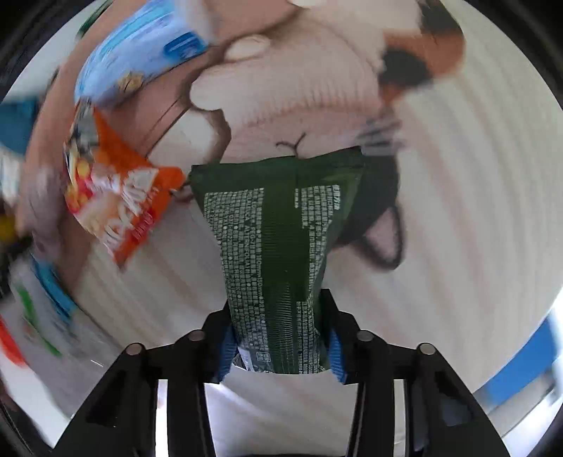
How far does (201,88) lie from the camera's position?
95mm

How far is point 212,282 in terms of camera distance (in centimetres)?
13.0

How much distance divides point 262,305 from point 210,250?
0.170 feet

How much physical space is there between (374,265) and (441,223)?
0.05 m

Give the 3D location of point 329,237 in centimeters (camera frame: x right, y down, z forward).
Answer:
(2.0, 0.1, 8.7)

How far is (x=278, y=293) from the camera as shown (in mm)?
89

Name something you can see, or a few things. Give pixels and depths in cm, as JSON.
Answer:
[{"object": "dark green snack bag", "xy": [278, 225], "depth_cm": 8.7}]

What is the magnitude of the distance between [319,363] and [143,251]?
0.13m

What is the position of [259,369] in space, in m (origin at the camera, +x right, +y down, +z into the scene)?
(-0.011, 0.071, 0.100)

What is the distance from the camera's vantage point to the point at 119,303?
150mm

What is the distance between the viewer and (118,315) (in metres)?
0.15

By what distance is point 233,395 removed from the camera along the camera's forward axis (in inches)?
6.57

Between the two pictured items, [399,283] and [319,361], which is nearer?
[319,361]

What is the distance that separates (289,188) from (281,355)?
79 mm

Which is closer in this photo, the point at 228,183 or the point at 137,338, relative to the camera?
the point at 228,183

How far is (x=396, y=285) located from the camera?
119 mm

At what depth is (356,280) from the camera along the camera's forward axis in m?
0.12

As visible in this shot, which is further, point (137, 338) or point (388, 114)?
point (137, 338)
